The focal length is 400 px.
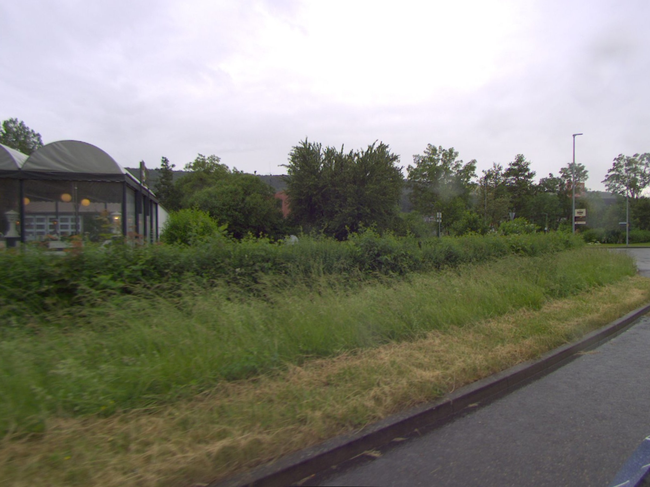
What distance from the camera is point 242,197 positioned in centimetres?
2379

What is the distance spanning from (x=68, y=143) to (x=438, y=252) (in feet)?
39.7

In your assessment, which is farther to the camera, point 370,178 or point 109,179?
point 370,178

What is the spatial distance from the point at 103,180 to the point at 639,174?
90.8 metres

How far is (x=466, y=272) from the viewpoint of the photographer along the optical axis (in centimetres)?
825

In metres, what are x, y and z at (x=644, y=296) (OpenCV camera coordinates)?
(7.39, 1.18, 9.16)

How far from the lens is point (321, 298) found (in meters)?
7.09

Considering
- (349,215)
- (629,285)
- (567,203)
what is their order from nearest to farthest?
(629,285), (349,215), (567,203)

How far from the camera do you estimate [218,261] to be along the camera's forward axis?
6.18 metres

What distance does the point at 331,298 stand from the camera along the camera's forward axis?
23.7 feet

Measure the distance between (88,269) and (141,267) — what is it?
1.99 feet

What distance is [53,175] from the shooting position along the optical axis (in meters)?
13.2

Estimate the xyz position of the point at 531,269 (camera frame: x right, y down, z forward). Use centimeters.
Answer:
(452, 54, 872)

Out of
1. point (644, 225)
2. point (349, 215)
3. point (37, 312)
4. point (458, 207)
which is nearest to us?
point (37, 312)

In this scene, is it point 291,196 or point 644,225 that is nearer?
point 291,196

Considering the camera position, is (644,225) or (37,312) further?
(644,225)

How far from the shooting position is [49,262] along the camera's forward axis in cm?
500

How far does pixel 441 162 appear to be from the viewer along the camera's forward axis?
61.6m

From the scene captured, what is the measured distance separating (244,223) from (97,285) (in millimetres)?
18618

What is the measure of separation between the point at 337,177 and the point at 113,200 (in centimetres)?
1489

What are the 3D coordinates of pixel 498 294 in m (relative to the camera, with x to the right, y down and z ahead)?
(3.14, 0.88, 7.22)

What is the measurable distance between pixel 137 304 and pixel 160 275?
0.80 meters

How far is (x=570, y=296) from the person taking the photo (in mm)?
8616
